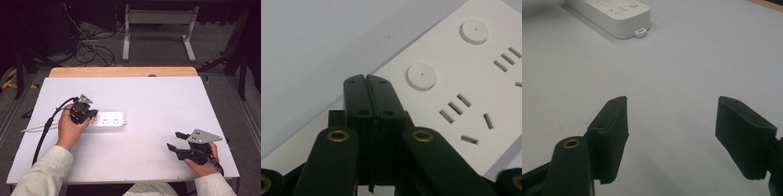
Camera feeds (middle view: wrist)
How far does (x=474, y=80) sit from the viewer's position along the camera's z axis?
136mm

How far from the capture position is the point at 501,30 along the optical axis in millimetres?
152

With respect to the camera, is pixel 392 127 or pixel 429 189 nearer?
pixel 429 189

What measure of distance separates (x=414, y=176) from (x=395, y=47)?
0.12 meters

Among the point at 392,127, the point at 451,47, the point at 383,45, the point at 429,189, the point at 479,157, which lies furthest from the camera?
the point at 383,45

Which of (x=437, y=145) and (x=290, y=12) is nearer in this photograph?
(x=437, y=145)

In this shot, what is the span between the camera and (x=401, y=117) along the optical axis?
0.275 ft

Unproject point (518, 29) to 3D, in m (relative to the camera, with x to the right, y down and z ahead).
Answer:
(0.069, -0.037, 0.155)

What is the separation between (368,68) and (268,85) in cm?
6.4

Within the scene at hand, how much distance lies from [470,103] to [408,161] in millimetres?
67

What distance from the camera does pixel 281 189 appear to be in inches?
2.20

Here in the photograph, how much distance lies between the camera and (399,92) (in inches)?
4.95

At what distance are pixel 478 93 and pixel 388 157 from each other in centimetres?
6.8

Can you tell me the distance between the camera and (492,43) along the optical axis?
148mm

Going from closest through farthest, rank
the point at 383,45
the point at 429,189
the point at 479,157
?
the point at 429,189
the point at 479,157
the point at 383,45

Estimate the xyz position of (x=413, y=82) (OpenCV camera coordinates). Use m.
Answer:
(0.010, -0.007, 0.127)

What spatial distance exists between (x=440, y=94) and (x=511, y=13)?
0.07 m

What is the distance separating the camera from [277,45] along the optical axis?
6.29 inches

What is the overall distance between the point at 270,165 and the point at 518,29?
14.7cm

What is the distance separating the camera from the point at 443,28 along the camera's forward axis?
0.15 meters

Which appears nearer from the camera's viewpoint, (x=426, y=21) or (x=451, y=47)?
(x=451, y=47)

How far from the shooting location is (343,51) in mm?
166

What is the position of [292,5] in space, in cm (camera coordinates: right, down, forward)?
(-7.2, -6.8, 17.6)
